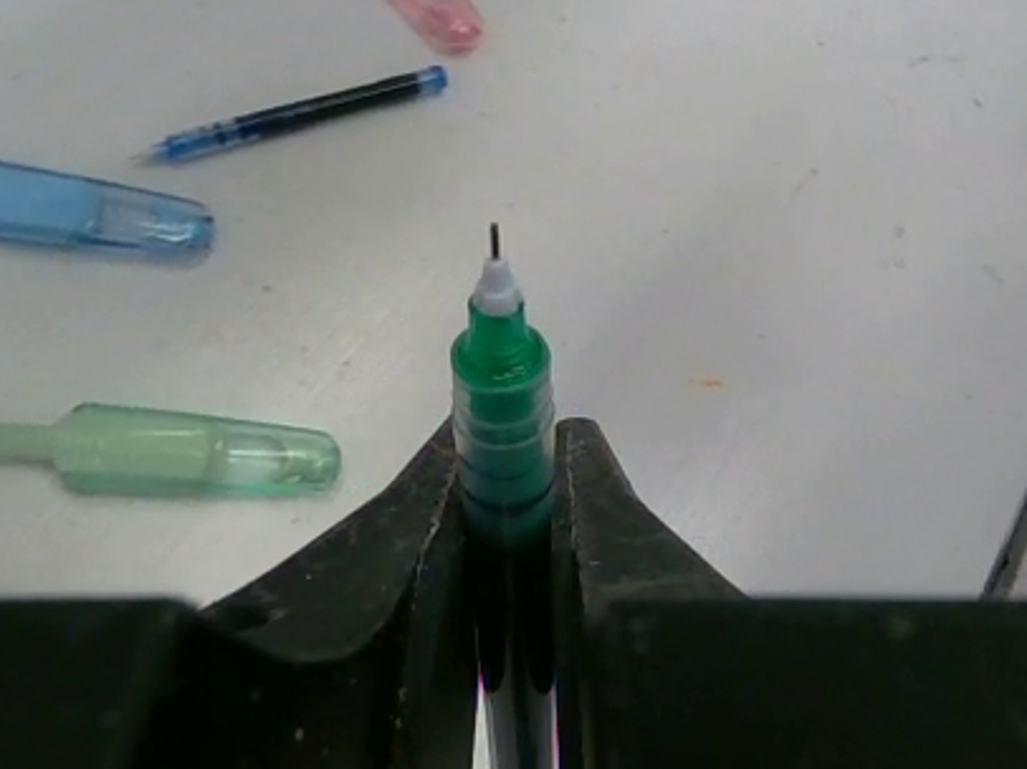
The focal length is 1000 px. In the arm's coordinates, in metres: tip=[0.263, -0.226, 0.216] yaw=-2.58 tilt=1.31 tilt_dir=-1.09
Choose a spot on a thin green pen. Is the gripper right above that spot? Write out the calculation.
Thin green pen: pixel (504, 375)
Going straight down, the gripper lands at: (355, 612)
Error right in the picture ≈ -0.018 m (as if seen from straight overhead; perspective puts the point's pixel right of the landing spot)
Error up in the picture ≈ -0.012 m (as if seen from straight overhead; perspective puts the point's pixel above the landing spot)
Picture right, in the arm's axes = (cos(yaw), sin(yaw)) = (cos(-2.58), sin(-2.58)) = (-0.846, -0.533)
Picture up, in the arm's axes = (-sin(yaw), cos(yaw)) = (0.533, -0.846)
Move = error right × picture right + error up × picture up = -0.018 × (-0.846, -0.533) + (-0.012) × (0.533, -0.846) = (0.009, 0.020) m
Goal = tip + move = (0.263, -0.226) + (0.009, 0.020) = (0.272, -0.206) m
Length of the move = √(0.009² + 0.020²) = 0.022 m
Lined up (within 0.02 m)? 0.022 ≥ 0.02, so no
